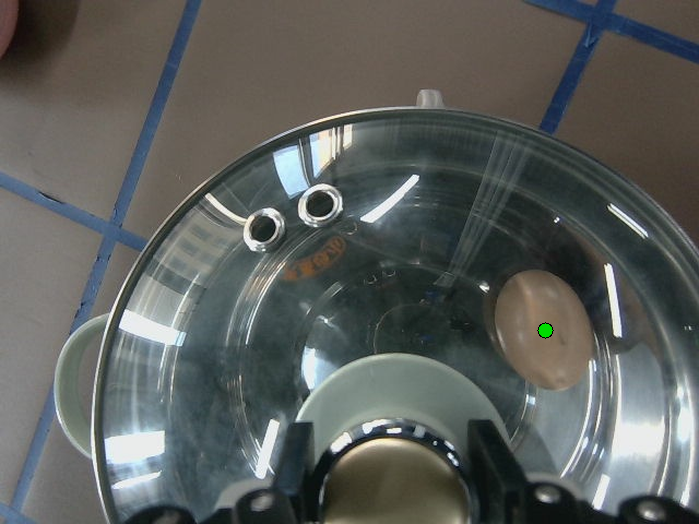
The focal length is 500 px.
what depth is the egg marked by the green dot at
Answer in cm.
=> 23.2 cm
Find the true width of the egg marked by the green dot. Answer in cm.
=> 4.6 cm
